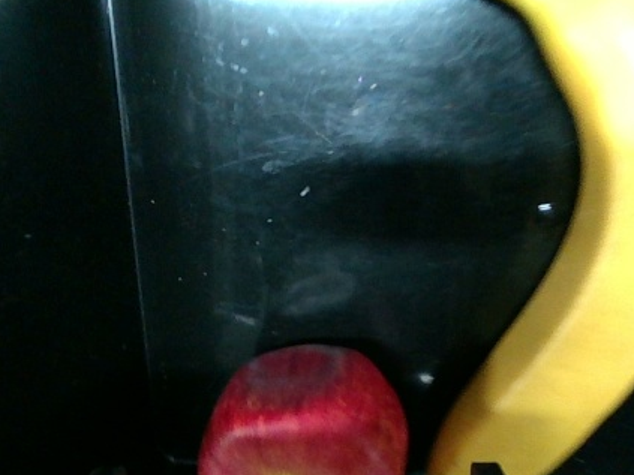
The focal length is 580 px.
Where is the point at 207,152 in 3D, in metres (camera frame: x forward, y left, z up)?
(0.205, 0.038, 0.030)

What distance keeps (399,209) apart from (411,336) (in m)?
0.049

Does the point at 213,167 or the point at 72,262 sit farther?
the point at 213,167

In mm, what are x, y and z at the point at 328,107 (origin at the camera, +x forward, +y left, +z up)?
(196, -4, 43)

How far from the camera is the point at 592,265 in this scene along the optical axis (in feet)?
0.549

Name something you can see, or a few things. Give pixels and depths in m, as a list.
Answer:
- apple [302, 462]: 0.165 m
- banana [619, 237]: 0.163 m
- box floor [305, 164]: 0.202 m

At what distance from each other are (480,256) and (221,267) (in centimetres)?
9.4

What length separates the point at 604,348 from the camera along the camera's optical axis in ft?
0.557

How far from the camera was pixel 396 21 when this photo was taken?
186 mm

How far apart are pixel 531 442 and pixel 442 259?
6.8 cm

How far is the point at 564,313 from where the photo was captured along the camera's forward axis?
17.4 centimetres

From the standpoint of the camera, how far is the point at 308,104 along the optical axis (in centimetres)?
19.6

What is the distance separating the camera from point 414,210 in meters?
0.202

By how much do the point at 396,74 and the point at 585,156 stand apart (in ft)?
0.212

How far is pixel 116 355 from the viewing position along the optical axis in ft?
0.681

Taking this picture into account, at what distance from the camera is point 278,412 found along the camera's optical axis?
0.170 metres

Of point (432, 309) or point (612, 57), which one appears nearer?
point (612, 57)

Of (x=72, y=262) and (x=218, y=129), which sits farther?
(x=218, y=129)
